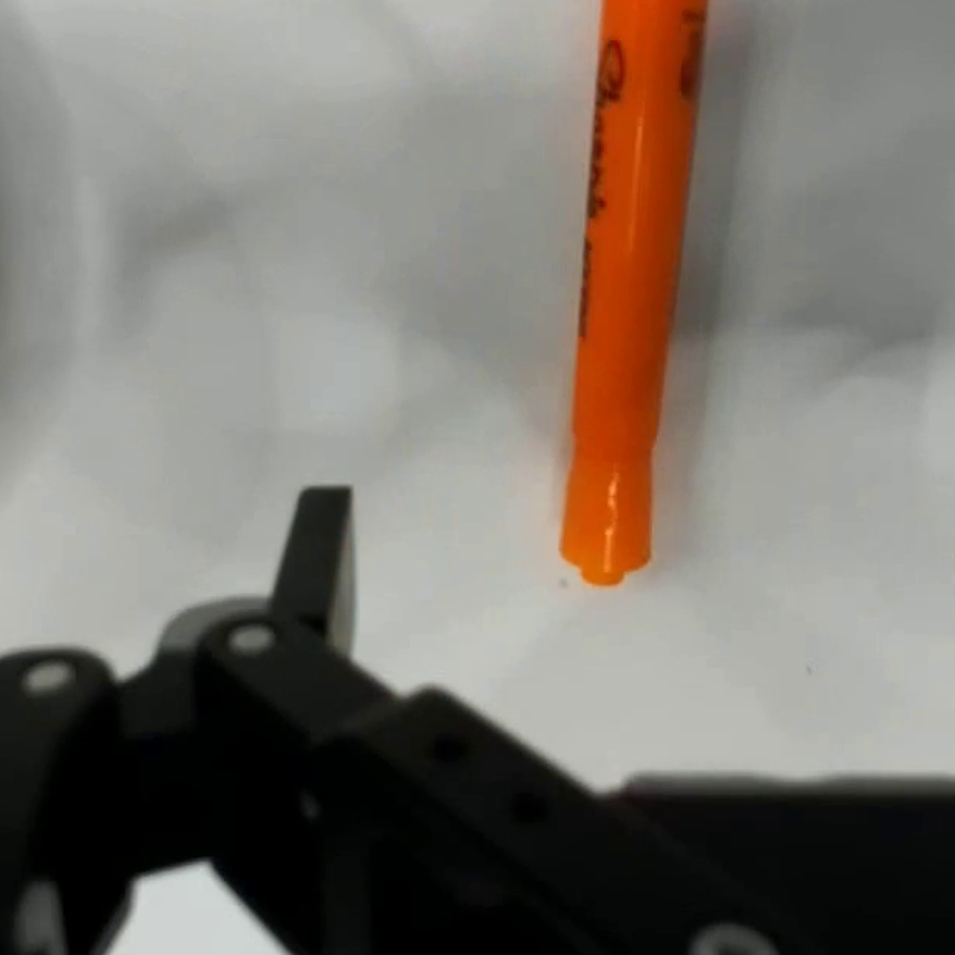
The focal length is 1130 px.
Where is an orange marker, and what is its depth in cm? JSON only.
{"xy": [640, 198], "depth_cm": 19.8}
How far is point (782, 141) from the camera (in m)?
0.210
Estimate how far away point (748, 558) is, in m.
0.235
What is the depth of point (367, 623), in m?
0.259
